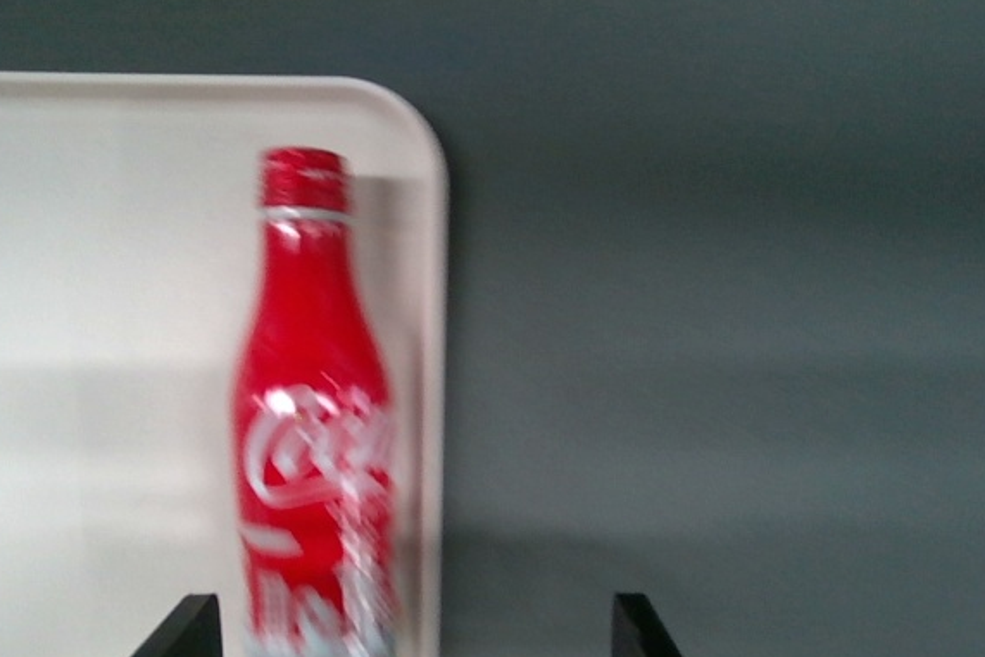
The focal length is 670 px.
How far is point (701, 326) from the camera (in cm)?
24.6
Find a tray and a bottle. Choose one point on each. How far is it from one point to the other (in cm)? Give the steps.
Tray: at (64, 309), depth: about 24.6 cm
Bottle: at (314, 481), depth: about 20.1 cm
Gap in the image plane: about 11.8 cm
Depth gap = 24.6 - 20.1 = 4.5 cm
Distance = sqrt(gap in the image plane^2 + depth gap^2) = sqrt(11.8^2 + 4.5^2) = 12.6 cm
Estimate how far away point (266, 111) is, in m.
0.239
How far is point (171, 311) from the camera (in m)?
0.246
